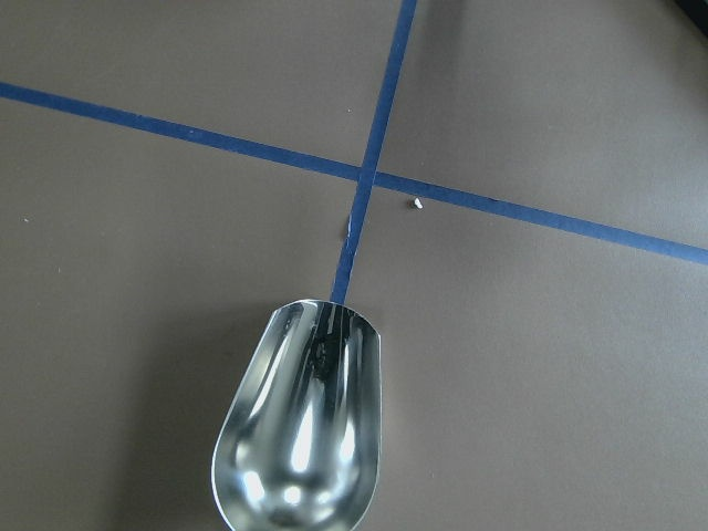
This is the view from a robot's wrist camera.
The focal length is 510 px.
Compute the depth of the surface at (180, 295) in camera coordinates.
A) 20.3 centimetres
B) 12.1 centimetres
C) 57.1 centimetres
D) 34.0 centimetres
D) 34.0 centimetres
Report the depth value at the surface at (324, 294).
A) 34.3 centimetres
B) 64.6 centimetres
A) 34.3 centimetres
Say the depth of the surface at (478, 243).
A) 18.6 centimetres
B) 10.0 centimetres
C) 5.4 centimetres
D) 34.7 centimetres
D) 34.7 centimetres
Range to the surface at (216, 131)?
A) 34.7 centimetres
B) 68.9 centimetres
A) 34.7 centimetres
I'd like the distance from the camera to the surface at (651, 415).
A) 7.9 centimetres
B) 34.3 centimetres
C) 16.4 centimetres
B) 34.3 centimetres
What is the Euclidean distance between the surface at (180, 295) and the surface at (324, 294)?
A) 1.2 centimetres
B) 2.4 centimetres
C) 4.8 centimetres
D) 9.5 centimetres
D) 9.5 centimetres
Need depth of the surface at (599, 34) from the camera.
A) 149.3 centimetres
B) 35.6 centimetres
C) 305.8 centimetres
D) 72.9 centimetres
B) 35.6 centimetres
